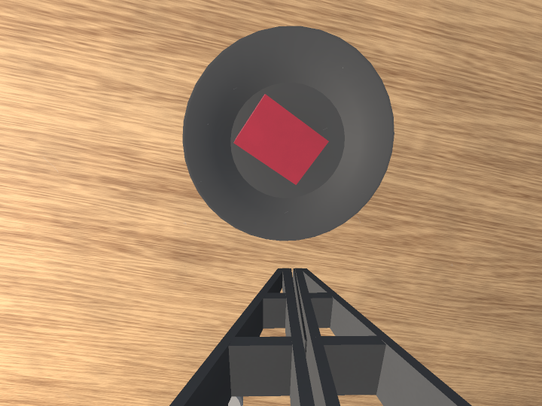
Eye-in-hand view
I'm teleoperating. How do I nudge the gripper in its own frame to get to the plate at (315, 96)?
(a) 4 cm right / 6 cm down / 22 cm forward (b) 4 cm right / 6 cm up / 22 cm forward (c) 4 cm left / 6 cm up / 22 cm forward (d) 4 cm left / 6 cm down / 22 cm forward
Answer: b
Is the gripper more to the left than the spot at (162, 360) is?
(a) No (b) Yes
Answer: a
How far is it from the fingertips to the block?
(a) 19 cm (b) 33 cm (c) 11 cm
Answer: a
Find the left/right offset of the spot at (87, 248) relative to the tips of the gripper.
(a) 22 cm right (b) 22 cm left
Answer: b
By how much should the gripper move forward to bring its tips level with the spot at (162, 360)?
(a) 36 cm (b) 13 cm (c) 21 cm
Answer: c
